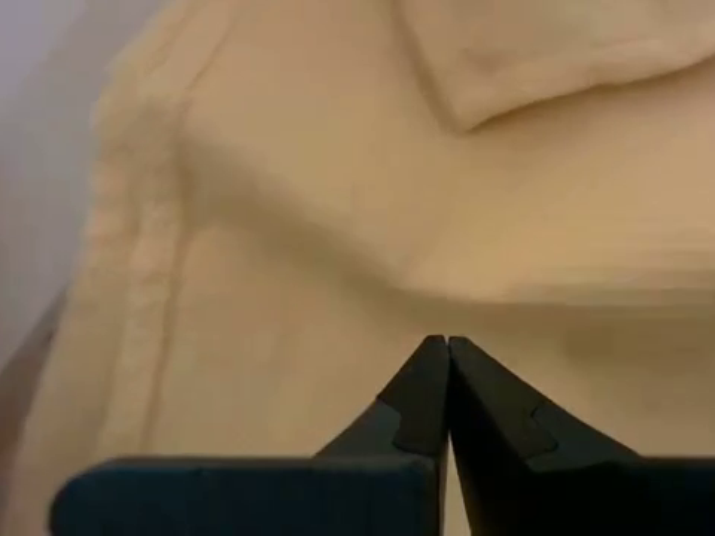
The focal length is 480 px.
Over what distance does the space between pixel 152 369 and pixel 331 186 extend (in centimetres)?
7.4

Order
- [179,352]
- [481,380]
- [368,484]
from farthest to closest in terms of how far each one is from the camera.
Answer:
[179,352] > [481,380] > [368,484]

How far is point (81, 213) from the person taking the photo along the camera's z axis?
0.503 ft

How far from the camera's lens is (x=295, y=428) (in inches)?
5.56

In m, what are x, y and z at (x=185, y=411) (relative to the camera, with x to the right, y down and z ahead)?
(-0.049, 0.041, 0.142)

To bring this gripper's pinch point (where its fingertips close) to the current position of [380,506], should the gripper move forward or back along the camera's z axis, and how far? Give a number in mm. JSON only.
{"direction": "back", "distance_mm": 73}

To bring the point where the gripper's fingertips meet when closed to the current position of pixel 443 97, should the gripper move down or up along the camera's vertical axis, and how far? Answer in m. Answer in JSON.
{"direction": "up", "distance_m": 0.075}

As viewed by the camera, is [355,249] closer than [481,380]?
No

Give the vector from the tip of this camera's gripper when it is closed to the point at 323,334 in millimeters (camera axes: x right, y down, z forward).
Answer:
(-30, 0, 38)

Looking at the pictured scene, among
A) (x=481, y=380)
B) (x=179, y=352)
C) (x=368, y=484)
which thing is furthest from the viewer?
(x=179, y=352)

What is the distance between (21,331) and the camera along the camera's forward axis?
0.148m

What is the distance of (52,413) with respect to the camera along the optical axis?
0.472 feet

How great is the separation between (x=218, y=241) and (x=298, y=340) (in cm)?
3.9

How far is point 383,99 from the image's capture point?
0.514ft

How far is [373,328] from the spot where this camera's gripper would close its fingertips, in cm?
4.1

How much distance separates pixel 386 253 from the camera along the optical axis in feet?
0.476

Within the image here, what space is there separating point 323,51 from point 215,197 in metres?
0.060

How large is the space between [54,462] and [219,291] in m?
0.065

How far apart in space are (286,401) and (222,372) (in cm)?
2.0

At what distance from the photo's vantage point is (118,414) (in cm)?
14.1

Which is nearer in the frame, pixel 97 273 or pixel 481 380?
pixel 481 380

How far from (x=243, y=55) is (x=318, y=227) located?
62mm

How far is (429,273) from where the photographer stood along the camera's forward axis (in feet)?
0.470

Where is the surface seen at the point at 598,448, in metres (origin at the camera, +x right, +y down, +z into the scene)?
(0.030, 0.022, 0.056)

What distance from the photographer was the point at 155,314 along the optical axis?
0.146 metres

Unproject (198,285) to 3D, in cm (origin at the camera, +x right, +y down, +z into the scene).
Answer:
(-4.7, 0.5, 14.9)
